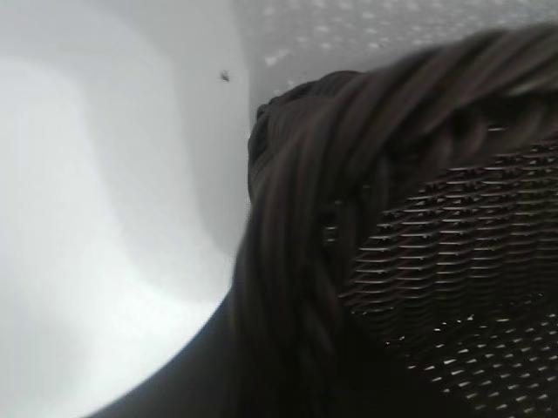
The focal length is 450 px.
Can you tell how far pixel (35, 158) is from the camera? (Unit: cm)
16.8 centimeters.
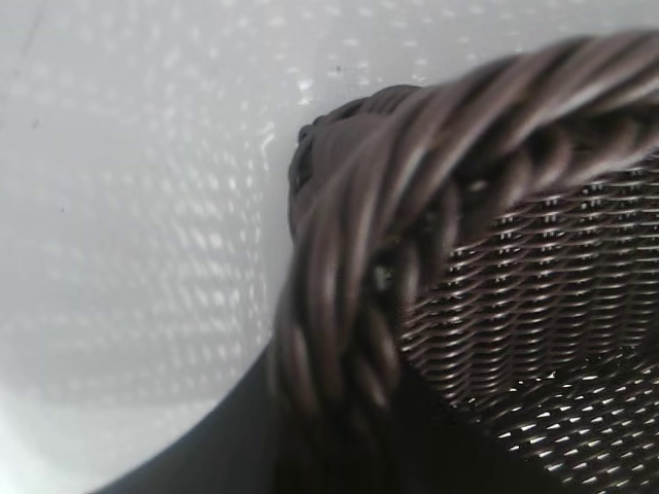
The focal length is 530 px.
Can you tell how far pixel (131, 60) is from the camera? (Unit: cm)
16.2 centimeters.
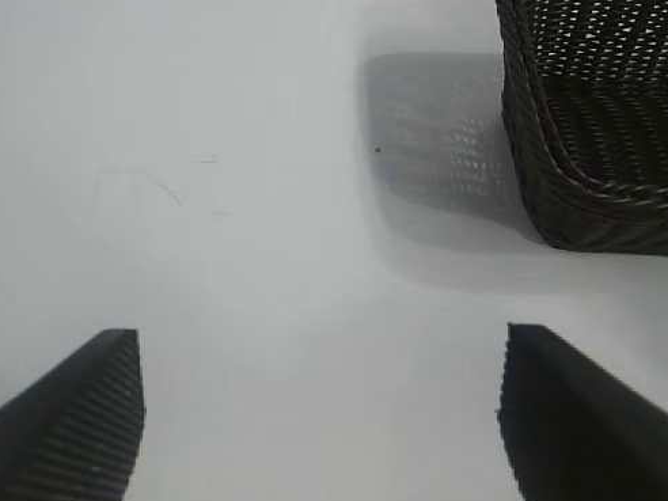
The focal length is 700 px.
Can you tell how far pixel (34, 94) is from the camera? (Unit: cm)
47.8 centimeters.
